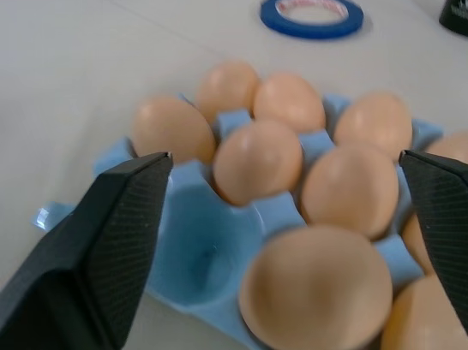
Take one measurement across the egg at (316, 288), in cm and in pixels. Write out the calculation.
Physical size ≈ 5.1 cm
Endpoints: (242, 288), (392, 288)
Apparent size = 392 - 242 = 150 px
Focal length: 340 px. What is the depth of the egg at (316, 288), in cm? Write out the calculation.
Distance from the camera = focal length * physical size / apparent size = 340 * 5.1 / 150 = 11.6 cm
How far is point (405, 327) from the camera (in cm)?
10.7
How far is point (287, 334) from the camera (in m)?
0.10
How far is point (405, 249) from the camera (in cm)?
13.2
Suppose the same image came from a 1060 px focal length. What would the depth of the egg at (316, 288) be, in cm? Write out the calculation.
Distance from the camera = focal length * physical size / apparent size = 1060 * 5.1 / 150 = 36.0 cm
